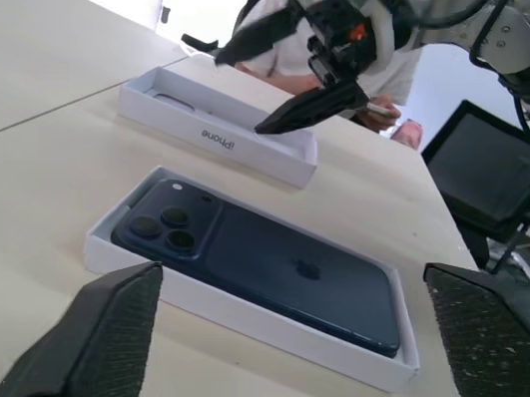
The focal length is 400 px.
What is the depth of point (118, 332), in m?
0.073
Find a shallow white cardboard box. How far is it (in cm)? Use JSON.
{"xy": [197, 297], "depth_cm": 19.8}
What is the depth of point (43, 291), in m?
0.181
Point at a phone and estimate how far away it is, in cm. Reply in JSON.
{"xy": [204, 236], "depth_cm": 22.1}
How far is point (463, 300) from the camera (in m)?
0.087
